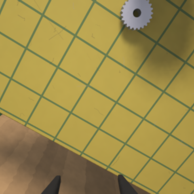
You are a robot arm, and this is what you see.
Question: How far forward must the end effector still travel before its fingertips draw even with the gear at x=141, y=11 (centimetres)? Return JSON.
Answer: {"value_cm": 12.1}

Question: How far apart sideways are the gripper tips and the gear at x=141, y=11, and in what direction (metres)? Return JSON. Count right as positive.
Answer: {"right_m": 0.059}

